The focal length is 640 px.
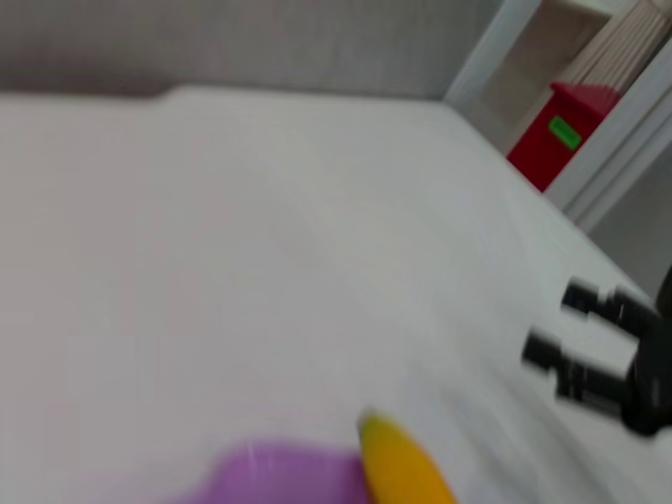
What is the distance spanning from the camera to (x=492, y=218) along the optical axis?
28.81 inches

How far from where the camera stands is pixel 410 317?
1.743ft

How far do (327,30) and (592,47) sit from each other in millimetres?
1060

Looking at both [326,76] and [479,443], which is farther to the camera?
[326,76]

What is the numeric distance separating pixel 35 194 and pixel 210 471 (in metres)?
0.233

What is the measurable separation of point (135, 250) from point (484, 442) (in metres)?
0.285

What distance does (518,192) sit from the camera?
0.816m

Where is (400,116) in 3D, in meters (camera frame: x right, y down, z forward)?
(0.094, -0.182, 0.839)

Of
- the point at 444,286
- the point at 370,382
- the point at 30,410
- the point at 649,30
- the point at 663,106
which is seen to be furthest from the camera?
the point at 649,30

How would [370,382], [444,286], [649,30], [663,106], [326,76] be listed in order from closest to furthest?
[370,382] → [444,286] → [326,76] → [663,106] → [649,30]

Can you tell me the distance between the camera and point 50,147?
0.491m

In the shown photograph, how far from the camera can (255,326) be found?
17.66 inches

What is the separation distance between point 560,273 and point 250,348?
411 millimetres

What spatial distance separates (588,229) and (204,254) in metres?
0.826

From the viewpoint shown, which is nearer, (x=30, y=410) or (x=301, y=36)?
(x=30, y=410)

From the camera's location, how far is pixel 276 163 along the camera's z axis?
615mm

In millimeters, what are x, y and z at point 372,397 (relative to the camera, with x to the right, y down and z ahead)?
(30, 100, 448)

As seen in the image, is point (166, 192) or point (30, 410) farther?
point (166, 192)

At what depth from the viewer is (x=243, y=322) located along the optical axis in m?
0.446

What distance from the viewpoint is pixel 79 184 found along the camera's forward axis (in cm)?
47.5

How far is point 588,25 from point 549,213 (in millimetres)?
923

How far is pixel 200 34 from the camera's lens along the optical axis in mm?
602

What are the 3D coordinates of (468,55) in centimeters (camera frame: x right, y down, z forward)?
(19.5, -27.9, 89.7)
